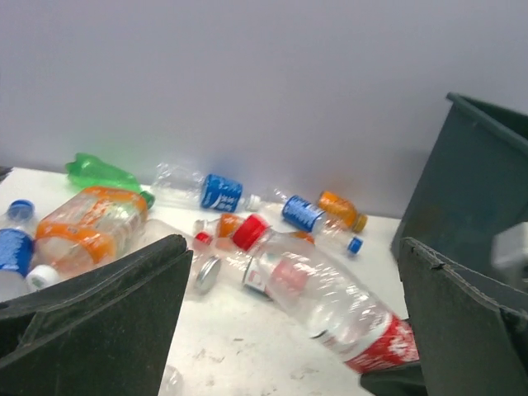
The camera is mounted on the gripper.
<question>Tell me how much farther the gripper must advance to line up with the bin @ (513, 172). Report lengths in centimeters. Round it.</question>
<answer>about 26 centimeters</answer>
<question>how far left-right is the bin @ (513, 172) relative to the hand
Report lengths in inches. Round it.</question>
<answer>right: 11 inches</answer>
